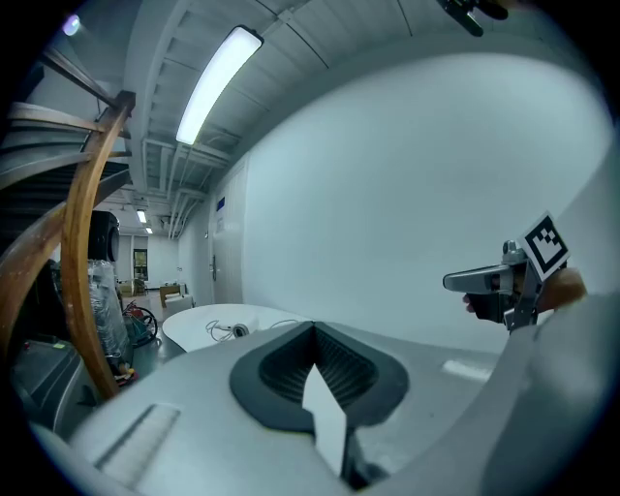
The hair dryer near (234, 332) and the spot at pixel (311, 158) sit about 919 mm from each other.
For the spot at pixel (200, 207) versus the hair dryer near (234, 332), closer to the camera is the hair dryer near (234, 332).
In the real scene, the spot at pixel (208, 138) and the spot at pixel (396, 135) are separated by 1867 mm, point to point.
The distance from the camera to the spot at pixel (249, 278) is 1075 mm.
